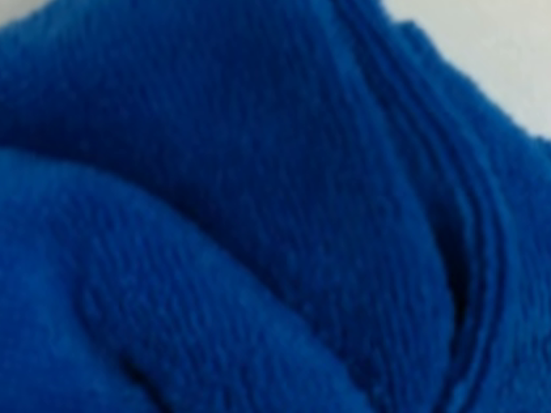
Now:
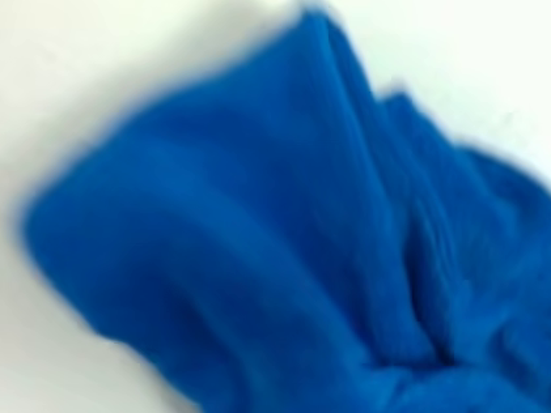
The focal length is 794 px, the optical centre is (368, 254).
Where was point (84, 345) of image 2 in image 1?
out of view
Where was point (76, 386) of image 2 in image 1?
out of view
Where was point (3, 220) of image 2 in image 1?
out of view
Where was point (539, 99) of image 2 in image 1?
out of view
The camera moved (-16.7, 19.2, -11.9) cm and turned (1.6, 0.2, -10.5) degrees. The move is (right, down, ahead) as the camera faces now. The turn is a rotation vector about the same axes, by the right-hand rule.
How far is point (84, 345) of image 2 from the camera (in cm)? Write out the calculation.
In image 1: out of view, so can't triangulate
Estimated depth ≈ 22.2 cm
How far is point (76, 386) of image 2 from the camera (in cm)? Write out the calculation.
In image 1: out of view, so can't triangulate
Estimated depth ≈ 22.4 cm
